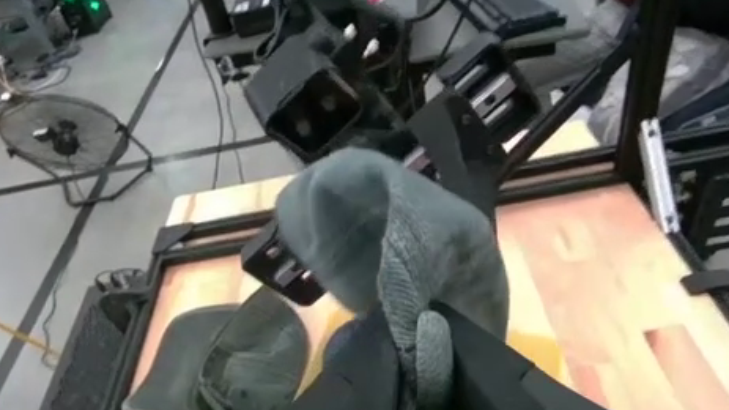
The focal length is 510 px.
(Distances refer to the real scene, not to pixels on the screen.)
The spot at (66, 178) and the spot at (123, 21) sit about 111 inches from each other.
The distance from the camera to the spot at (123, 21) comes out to 198 inches.
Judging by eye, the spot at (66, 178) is 112 inches from the camera.
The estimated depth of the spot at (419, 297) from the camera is 4 inches.
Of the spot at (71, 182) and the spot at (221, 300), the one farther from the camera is the spot at (71, 182).
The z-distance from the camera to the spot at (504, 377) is 3 inches.
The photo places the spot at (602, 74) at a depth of 26 inches.
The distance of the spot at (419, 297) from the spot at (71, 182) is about 127 inches.
